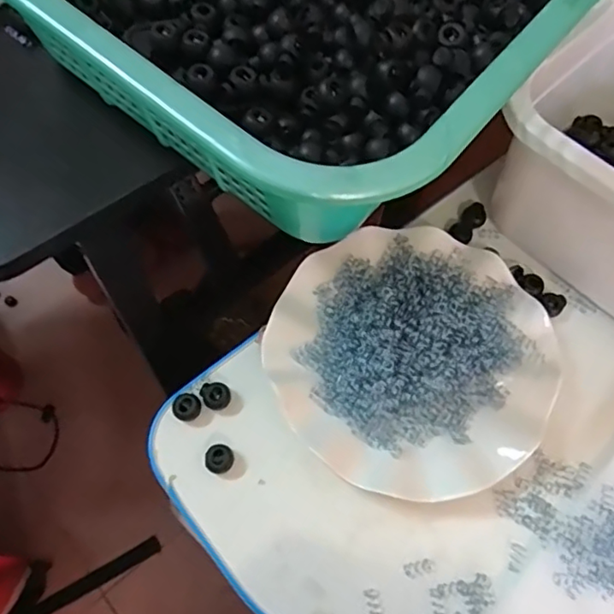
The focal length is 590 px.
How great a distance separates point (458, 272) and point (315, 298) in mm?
101

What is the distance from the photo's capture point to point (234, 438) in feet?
1.232

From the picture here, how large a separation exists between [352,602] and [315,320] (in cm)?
17.3

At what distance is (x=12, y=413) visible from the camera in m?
1.005

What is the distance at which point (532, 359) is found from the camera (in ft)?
1.269

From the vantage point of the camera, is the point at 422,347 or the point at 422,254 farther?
the point at 422,254

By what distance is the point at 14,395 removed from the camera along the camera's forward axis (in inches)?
40.91

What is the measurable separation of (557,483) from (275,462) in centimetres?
18.0

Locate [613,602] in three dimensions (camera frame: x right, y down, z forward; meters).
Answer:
(0.175, 0.168, 0.333)

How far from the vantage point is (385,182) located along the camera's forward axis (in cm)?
22.3

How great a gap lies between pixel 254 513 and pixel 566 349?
0.242 metres

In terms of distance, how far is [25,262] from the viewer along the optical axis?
0.320m

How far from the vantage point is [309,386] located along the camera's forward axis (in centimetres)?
37.8

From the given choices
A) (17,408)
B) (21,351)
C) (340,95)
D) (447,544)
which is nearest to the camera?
(340,95)

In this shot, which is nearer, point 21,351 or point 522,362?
point 522,362

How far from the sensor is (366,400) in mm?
367

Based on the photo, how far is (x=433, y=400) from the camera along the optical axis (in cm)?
37.5

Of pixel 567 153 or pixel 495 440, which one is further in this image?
pixel 495 440

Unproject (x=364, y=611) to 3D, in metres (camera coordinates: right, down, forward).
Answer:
(0.033, 0.175, 0.337)

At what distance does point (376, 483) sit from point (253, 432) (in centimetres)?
8.5

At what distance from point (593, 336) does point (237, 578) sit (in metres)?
0.292

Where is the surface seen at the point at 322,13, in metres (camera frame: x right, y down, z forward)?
(0.009, -0.171, 0.341)

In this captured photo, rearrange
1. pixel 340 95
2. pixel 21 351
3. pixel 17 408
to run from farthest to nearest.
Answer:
pixel 21 351 > pixel 17 408 > pixel 340 95
